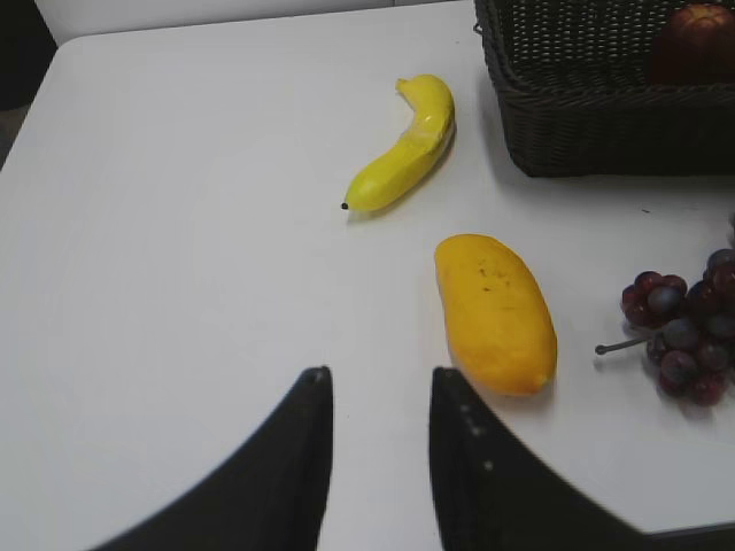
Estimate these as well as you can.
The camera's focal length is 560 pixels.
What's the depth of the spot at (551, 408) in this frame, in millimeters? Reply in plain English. 344 millimetres, roughly.
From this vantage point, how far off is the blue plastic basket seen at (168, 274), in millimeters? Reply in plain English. I don't see any blue plastic basket in this image.
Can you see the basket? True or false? true
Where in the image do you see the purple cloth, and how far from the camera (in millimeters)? I can't answer that: there isn't a purple cloth in the photo.
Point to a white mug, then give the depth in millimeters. No white mug in view, so I can't say.
